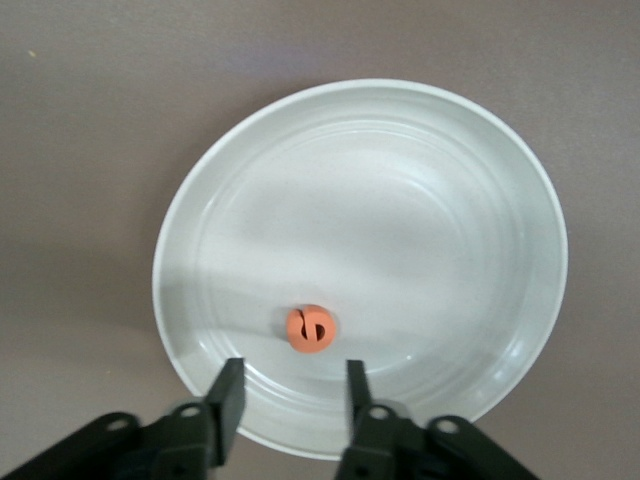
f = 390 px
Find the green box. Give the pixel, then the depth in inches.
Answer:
Green box not visible
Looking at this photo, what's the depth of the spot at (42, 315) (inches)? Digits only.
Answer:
7.9
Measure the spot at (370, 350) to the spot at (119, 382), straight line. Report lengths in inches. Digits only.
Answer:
5.6
